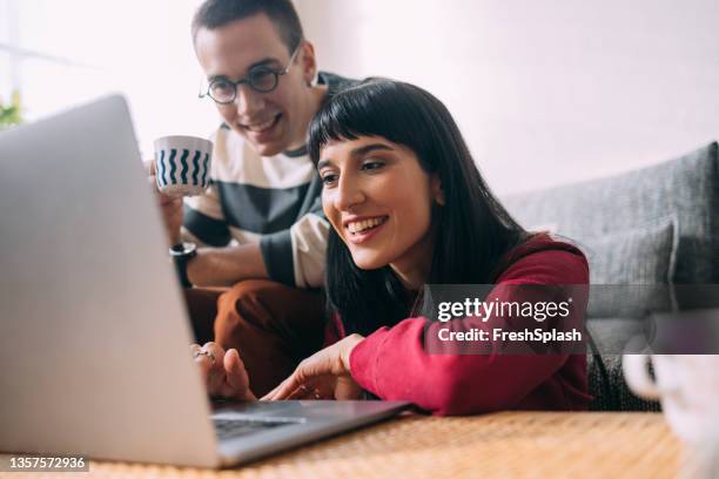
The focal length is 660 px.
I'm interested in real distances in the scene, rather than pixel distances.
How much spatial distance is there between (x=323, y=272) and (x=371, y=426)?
2.78ft

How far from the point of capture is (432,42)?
8.96ft

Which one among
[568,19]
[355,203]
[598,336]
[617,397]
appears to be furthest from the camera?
[568,19]

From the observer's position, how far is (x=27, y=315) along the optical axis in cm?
52

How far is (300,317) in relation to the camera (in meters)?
1.46

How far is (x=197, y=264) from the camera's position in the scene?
1.55m

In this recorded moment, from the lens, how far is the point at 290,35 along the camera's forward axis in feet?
5.58

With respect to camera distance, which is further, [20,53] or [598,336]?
[20,53]

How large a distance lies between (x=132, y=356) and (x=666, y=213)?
1522 mm

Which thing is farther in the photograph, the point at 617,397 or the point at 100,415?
the point at 617,397

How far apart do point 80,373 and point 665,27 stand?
213cm

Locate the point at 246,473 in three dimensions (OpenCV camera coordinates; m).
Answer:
(-0.08, 0.16, 0.45)

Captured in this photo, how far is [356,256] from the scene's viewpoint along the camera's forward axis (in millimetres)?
1130

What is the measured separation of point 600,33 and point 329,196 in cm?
150

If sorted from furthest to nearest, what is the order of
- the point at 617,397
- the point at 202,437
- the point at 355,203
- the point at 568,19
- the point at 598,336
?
1. the point at 568,19
2. the point at 598,336
3. the point at 617,397
4. the point at 355,203
5. the point at 202,437

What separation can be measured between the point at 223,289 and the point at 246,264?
0.39ft

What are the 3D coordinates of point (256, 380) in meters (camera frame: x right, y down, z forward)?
(-0.21, 0.28, 1.34)

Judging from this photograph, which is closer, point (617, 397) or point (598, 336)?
point (617, 397)

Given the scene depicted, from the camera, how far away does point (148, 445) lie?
468 mm

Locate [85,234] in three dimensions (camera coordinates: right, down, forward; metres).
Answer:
(-0.19, 0.00, 0.45)

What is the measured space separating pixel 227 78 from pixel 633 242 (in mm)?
1084

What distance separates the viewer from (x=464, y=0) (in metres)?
2.62

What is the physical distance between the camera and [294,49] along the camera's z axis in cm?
171
